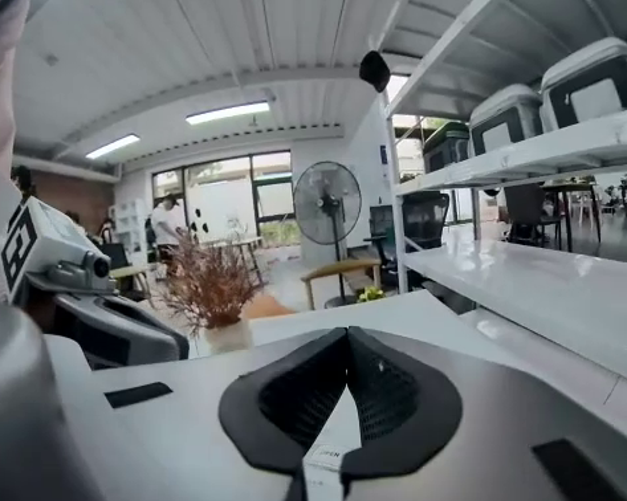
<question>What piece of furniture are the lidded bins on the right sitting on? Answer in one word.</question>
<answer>Shelf</answer>
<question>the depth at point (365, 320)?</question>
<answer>0.46 meters</answer>
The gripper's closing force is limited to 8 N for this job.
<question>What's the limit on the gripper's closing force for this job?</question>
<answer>8 N</answer>
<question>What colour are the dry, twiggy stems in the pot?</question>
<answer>Reddish brown</answer>
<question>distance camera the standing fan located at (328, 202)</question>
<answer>1.92 meters</answer>
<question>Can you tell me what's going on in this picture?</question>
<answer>A gripper with black ridged fingers is in the foreground of a bright indoor workspace with shelves, furniture, a fan and a few people in the background.</answer>
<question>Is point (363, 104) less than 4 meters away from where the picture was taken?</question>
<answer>yep</answer>
